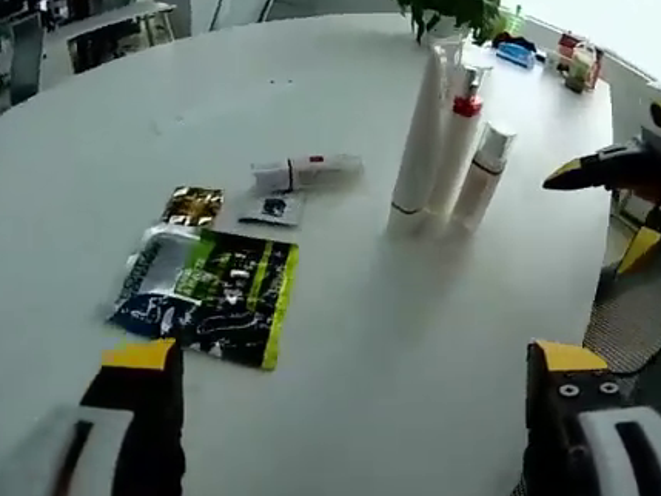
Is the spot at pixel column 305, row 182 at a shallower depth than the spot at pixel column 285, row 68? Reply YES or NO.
YES
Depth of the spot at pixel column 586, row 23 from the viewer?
124.3 cm
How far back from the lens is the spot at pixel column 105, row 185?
33.6 cm
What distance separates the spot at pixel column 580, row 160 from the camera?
24.7 cm
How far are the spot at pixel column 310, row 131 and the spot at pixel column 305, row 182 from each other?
13.3 cm
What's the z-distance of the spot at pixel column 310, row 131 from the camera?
43.3 cm
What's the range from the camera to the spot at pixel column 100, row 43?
205.6 cm
